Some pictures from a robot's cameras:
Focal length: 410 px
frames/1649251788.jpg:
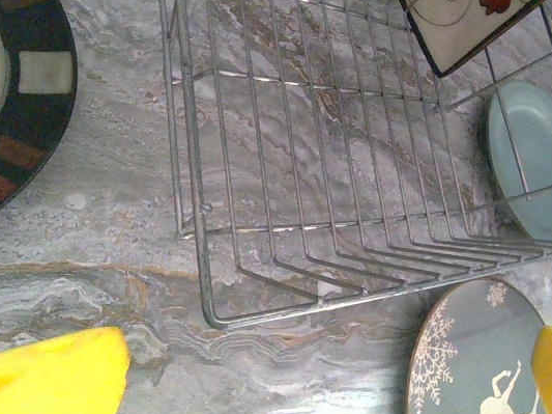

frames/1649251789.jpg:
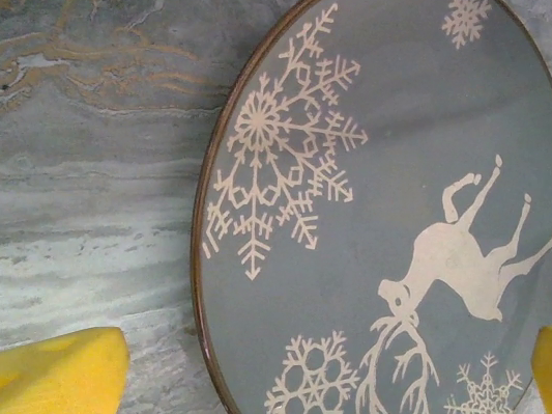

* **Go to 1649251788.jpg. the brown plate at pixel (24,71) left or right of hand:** Left.
